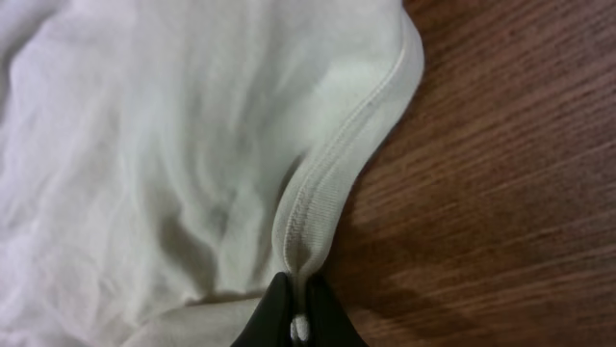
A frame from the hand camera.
Operator: Give me the depth of the spot at (462,39).
Robot: ~3.1 inches
Operator: Give me the depth of the spot at (80,200).
Robot: ~5.8 inches
Operator: Give me the depth of the spot at (18,252).
Robot: ~6.9 inches
Operator: Give me the depth of the spot at (143,297).
Robot: ~5.5 inches
